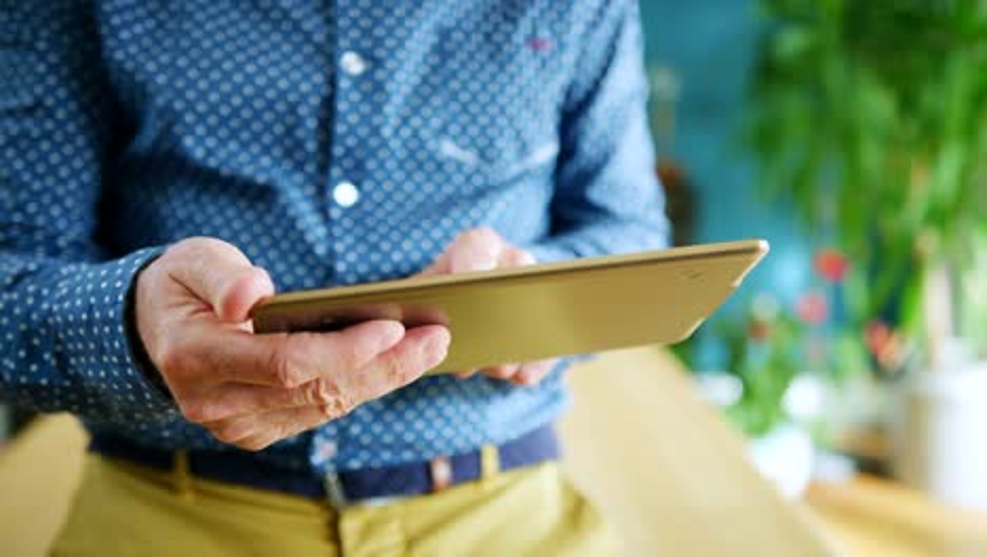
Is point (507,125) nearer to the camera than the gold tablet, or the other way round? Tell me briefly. I'd say the gold tablet.
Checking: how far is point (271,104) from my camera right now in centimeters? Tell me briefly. Somewhere near 86.7 centimetres.
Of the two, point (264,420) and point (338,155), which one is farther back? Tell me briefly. Point (338,155) lies farther out.
